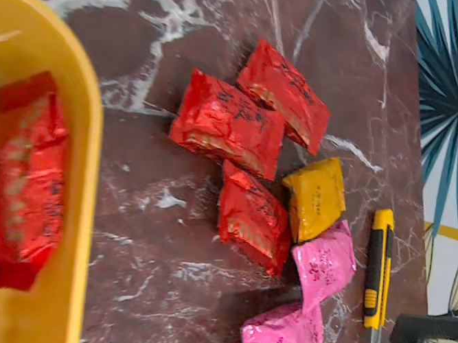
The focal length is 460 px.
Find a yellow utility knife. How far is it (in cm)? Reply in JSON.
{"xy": [382, 228], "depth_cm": 54.8}
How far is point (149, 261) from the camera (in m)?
0.324
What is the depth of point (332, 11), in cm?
52.3
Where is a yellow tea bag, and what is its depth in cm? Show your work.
Location: (313, 185)
Edge pixels: (309, 164), (323, 232)
Apparent size = sqrt((323 - 309)**2 + (232 - 164)**2) = 69 px
Real size ~ 5.9 cm
Depth = focal length * real size / apparent size = 460 * 5.9 / 69 = 39.3 cm
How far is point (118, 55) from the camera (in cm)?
31.4
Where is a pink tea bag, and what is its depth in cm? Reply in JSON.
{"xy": [285, 334], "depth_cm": 36.9}
